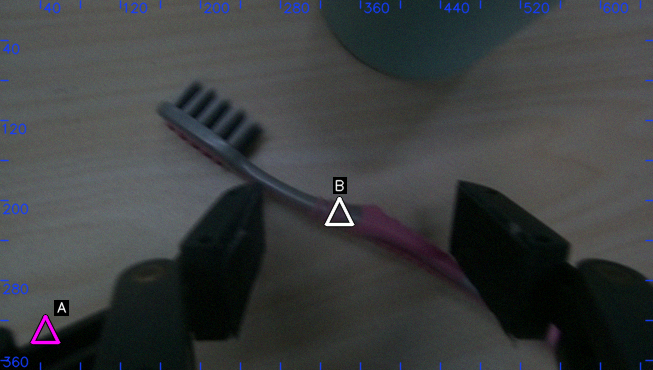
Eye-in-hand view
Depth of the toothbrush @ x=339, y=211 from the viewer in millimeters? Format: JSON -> {"value_mm": 105}
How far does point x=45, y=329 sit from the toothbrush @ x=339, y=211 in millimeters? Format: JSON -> {"value_mm": 93}
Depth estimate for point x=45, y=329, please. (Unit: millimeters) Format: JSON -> {"value_mm": 97}
